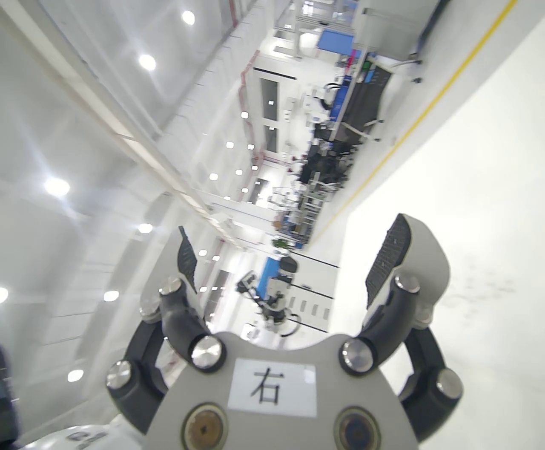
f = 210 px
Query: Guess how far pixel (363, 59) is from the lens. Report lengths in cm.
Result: 236cm.
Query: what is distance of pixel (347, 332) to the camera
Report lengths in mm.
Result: 576mm.
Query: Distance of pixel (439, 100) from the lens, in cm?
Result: 168cm.
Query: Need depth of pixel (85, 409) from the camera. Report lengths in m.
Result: 3.54m.
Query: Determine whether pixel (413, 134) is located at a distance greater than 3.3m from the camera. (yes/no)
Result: No.
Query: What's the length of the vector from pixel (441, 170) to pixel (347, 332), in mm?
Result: 483mm.
